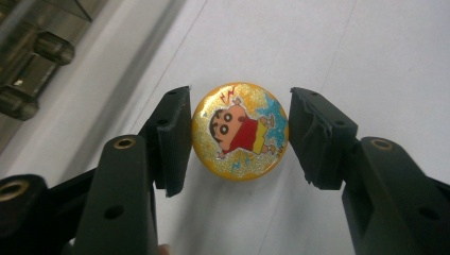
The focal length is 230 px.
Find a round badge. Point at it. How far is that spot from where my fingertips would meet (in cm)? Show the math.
Where the fingertips would meet: at (235, 117), depth ≈ 10.8 cm
Round badge: at (239, 119), depth ≈ 9.3 cm
Forward = object depth − fingertip depth = 9.3 − 10.8 = -1.5 cm
Right of the fingertips ≈ 0.1 cm
Down from the fingertips ≈ 0.1 cm
Total distance = √(forward² + right² + down²) = √((-1.5)² + 0.1² + 0.1²) = 1.5 cm
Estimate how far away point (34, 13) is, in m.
0.082
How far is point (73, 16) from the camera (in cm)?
9.8
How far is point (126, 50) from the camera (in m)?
0.143
